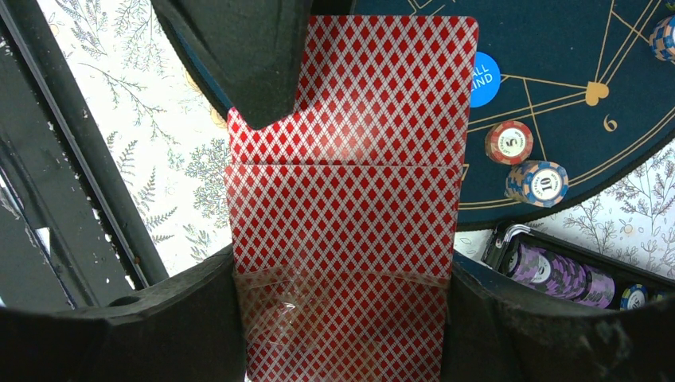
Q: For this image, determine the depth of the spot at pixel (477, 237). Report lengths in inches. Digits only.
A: 13.5
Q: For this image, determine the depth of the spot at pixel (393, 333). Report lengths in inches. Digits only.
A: 4.0
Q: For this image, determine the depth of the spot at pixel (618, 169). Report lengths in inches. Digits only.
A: 13.3
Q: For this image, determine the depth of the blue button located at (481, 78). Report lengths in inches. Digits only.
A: 12.4
